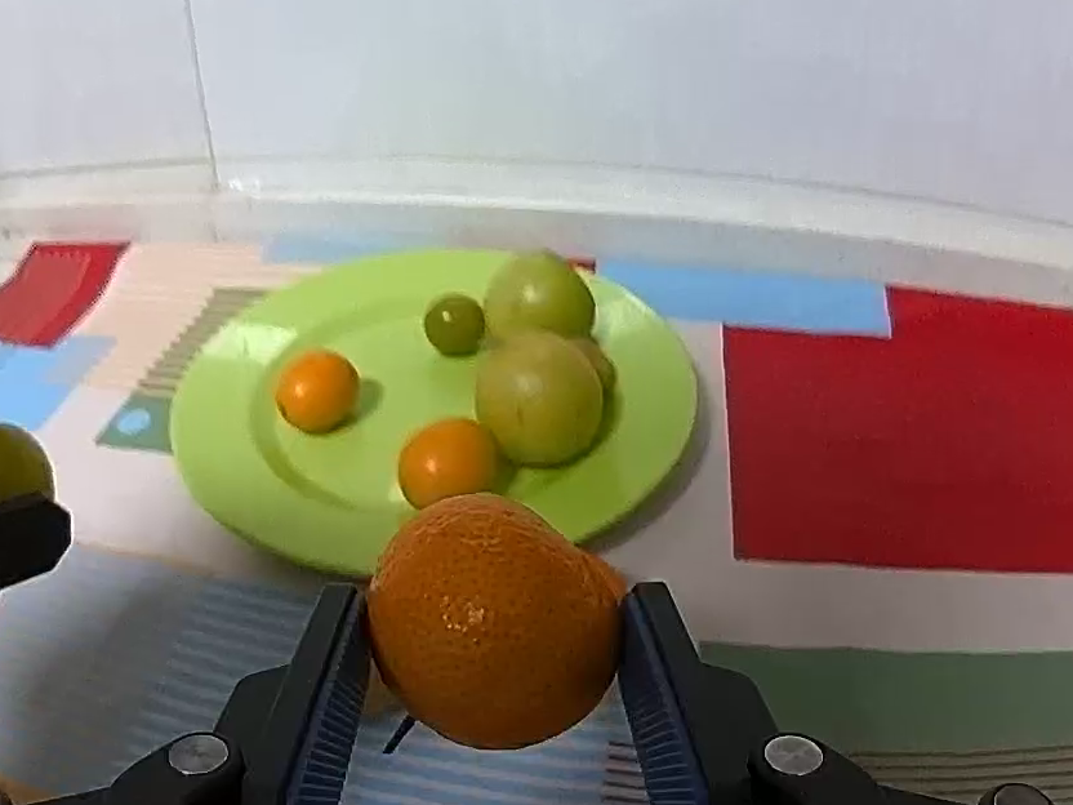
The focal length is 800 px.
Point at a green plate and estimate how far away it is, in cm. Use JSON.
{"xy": [320, 501], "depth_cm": 28.9}
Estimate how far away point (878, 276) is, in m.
0.391
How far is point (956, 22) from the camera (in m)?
0.318
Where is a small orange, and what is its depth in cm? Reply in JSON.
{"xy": [320, 390], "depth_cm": 31.2}
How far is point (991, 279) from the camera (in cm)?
37.6
